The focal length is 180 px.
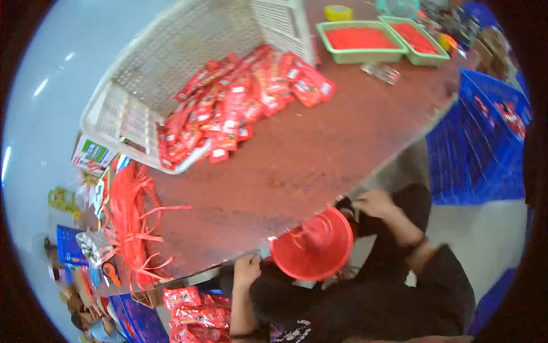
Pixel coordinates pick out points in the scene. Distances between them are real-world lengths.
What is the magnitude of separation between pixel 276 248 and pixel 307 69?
56.5cm

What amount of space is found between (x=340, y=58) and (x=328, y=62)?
0.05 metres

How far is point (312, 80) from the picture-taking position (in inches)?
19.33

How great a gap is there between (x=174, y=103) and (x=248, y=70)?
0.38 m

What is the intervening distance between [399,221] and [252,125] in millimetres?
498

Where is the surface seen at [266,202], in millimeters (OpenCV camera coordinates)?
(-10, 100, 459)

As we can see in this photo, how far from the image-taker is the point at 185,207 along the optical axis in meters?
0.51

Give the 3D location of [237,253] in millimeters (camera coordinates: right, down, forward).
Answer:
(-90, 249, 442)

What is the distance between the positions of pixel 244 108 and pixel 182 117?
25.9 centimetres

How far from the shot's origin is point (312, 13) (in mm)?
626

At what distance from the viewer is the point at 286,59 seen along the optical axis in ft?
1.73

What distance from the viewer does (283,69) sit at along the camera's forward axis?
1.683 ft

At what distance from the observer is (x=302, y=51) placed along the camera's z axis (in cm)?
44.9

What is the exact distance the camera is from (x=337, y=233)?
0.47m

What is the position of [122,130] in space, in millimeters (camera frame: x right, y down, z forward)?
(-458, -107, 396)

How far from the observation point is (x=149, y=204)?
23.51 inches

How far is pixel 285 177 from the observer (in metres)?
0.46
